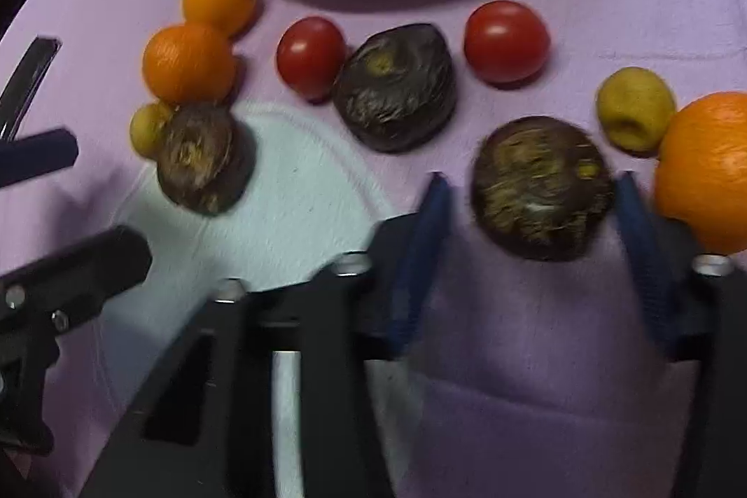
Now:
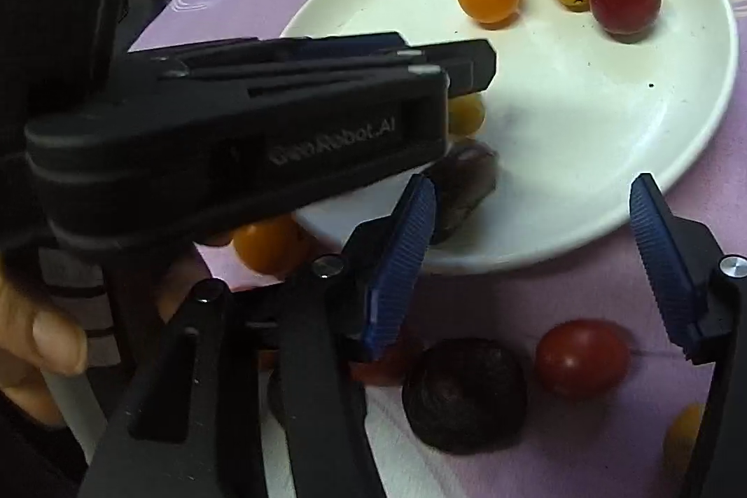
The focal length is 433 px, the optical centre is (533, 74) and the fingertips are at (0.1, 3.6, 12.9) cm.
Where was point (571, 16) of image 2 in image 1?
out of view
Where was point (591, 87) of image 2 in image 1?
out of view
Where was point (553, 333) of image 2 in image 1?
[480, 12]
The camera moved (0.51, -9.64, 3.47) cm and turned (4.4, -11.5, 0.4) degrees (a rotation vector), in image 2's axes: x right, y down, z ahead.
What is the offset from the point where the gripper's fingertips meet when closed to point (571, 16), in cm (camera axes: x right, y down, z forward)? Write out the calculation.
Same point in image 1: out of view, so can't triangulate
Depth ≈ 24.8 cm
Right of the camera = (x - centre x) · depth / focal length = (571 - 533) · 24.8 / 433 = 2.2 cm
Down from the camera = (y - centre y) · depth / focal length = (16 - 74) · 24.8 / 433 = -3.3 cm
From the fingertips = (right, down, depth) - fingertips = (2.2, -3.3, 24.8) - (0.1, 3.6, 12.9) = (2.1, -6.9, 11.9) cm
Between the fingers? no
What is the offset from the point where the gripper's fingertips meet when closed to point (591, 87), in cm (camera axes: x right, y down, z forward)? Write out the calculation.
Same point in image 1: out of view, so can't triangulate
Depth ≈ 21.0 cm
Right of the camera = (x - centre x) · depth / focal length = (591 - 533) · 21.0 / 433 = 2.8 cm
Down from the camera = (y - centre y) · depth / focal length = (87 - 74) · 21.0 / 433 = 0.6 cm
From the fingertips = (right, down, depth) - fingertips = (2.8, 0.6, 21.0) - (0.1, 3.6, 12.9) = (2.7, -3.0, 8.1) cm
Between the fingers? no
